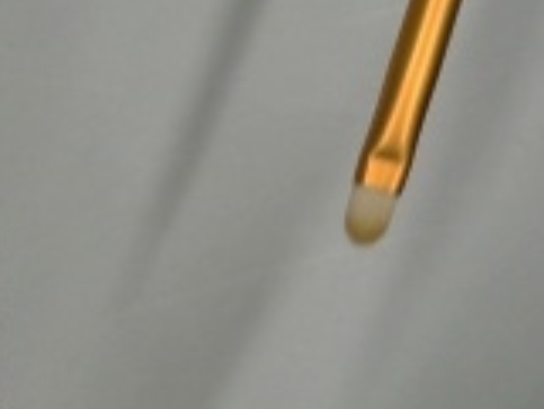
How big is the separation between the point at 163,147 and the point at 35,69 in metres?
0.037

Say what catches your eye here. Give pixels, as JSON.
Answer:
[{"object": "dark brush", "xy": [413, 42]}]

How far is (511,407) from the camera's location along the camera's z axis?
20.4 centimetres

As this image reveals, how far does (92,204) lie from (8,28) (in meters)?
0.048

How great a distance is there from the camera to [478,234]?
0.635 feet

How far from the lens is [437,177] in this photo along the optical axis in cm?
19.1

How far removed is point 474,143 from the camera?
18.9cm

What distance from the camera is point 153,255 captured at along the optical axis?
0.193 m

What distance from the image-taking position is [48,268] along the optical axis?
7.62 inches

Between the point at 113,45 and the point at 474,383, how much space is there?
0.131 meters

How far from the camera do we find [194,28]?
18.2cm

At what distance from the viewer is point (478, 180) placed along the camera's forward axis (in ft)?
0.626

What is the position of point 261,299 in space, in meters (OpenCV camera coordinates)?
(-0.003, 0.025, 0.196)

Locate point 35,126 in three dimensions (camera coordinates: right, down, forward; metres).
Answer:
(-0.061, -0.020, 0.186)

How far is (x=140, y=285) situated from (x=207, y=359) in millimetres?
28
